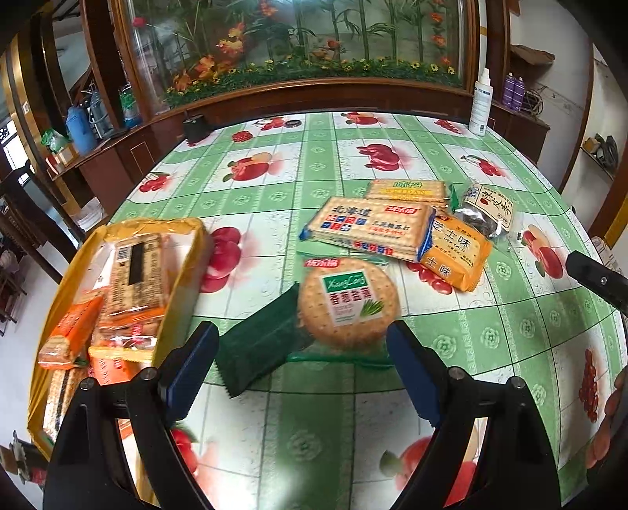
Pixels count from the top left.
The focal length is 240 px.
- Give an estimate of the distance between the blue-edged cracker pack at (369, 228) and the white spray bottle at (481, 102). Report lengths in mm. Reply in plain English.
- The blue-edged cracker pack at (369, 228) and the white spray bottle at (481, 102) sit about 494 mm from each other.
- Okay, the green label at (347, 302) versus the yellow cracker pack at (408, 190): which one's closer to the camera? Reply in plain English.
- Of the green label at (347, 302) and the yellow cracker pack at (408, 190), the lower depth value goes to the green label.
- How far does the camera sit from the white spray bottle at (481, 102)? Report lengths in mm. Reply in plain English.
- The white spray bottle at (481, 102) has a depth from the camera of 343 mm.
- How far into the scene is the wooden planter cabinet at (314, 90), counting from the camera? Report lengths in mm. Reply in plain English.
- The range from the camera to the wooden planter cabinet at (314, 90) is 962 mm.
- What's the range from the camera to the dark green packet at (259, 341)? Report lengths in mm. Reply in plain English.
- The distance between the lens and the dark green packet at (259, 341) is 171 mm.
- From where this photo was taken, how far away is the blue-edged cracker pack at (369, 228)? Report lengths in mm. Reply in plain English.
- The distance from the camera to the blue-edged cracker pack at (369, 228) comes out to 198 mm.
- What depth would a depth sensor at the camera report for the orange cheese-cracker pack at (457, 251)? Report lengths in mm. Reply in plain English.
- Seen from the camera, the orange cheese-cracker pack at (457, 251) lies at a depth of 185 mm.
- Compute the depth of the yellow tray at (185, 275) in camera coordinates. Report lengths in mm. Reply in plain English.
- In this image, the depth of the yellow tray at (185, 275) is roughly 186 mm.
